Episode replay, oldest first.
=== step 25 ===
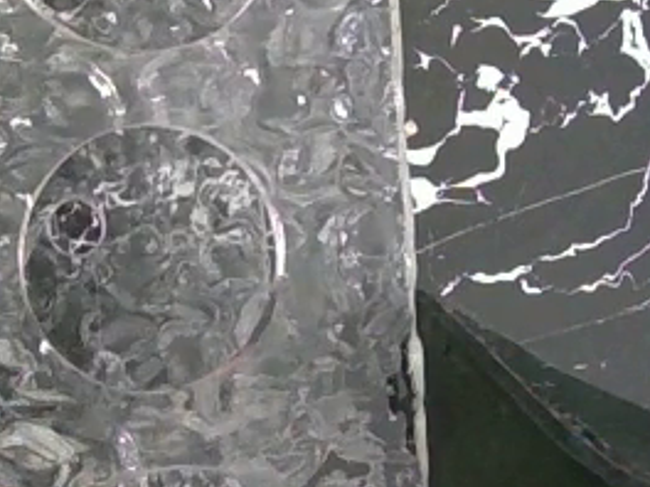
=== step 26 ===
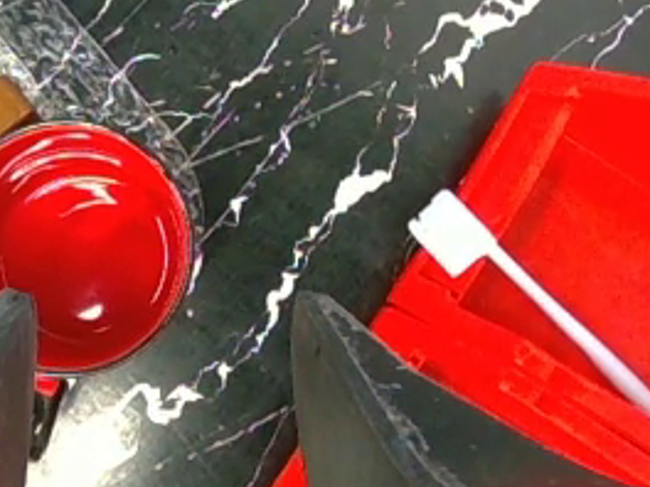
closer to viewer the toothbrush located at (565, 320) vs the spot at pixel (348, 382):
spot at pixel (348, 382)
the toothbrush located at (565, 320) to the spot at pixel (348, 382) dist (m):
0.312
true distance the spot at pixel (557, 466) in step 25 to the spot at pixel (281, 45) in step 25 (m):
0.070
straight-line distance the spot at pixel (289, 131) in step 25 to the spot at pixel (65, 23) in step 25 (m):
0.035
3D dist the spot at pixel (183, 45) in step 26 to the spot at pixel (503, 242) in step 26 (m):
0.166
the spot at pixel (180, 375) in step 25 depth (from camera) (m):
0.132
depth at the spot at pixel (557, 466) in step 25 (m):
0.095
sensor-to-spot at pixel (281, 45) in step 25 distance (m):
0.136
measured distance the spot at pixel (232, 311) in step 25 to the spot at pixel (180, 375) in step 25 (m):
0.011
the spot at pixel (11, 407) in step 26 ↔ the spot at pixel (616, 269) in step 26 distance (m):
0.367
